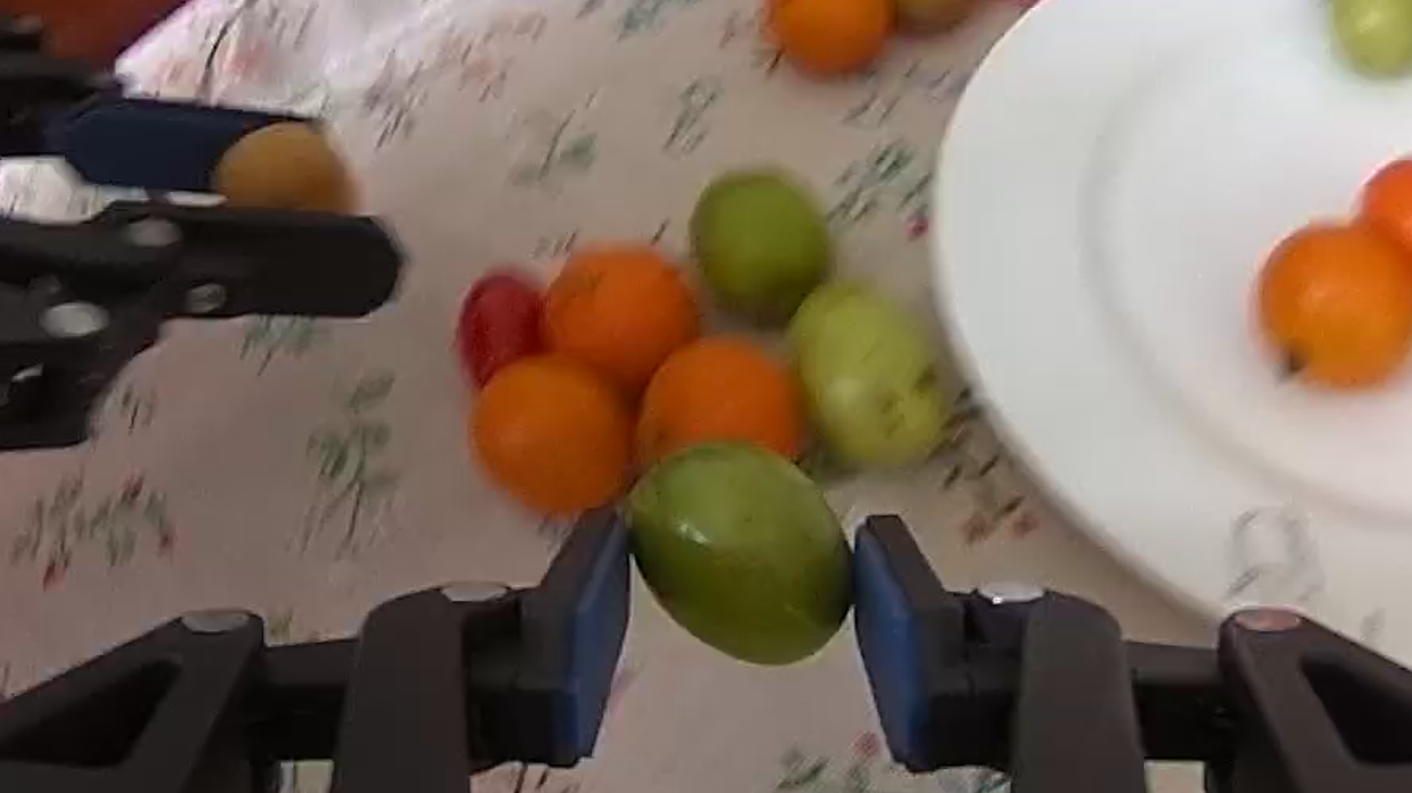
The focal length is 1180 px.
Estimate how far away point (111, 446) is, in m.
0.27
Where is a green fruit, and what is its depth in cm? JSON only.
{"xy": [744, 574], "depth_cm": 13.2}
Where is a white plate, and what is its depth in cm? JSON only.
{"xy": [1085, 83], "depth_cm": 26.0}
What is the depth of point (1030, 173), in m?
0.24
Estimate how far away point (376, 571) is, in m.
0.23
